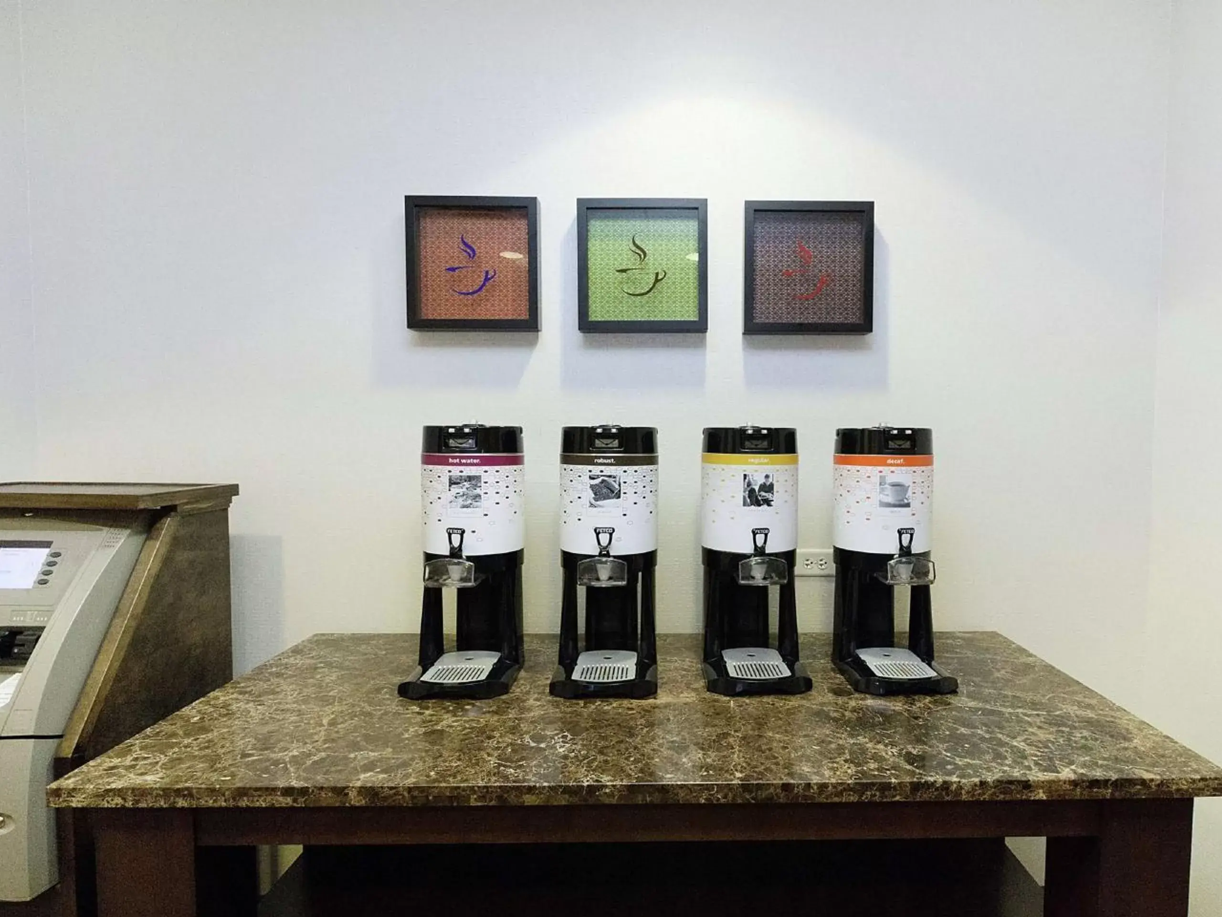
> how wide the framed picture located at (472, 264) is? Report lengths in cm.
My estimate is 36.9 cm.
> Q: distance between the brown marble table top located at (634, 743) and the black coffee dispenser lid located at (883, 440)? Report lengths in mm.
761 mm
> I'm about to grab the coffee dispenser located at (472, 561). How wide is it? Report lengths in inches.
I'd say 7.5 in.
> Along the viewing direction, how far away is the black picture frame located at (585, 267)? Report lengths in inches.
Its depth is about 78.0 in.
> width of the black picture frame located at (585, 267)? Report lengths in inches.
Roughly 13.1 in.
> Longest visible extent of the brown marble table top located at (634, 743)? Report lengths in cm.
Best guess, 192.4 cm.
